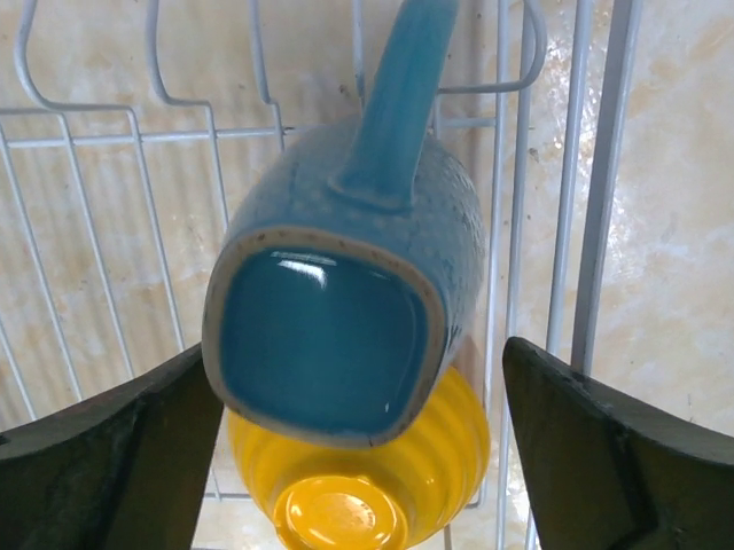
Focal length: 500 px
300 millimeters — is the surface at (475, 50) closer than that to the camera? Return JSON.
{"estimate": true}
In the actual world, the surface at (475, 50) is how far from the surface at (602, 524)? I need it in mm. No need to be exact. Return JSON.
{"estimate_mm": 174}
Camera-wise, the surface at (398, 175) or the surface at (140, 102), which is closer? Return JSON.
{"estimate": "surface at (398, 175)"}
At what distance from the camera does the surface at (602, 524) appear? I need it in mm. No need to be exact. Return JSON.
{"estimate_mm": 84}
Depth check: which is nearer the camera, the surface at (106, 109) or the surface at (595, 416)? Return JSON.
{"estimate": "surface at (595, 416)"}
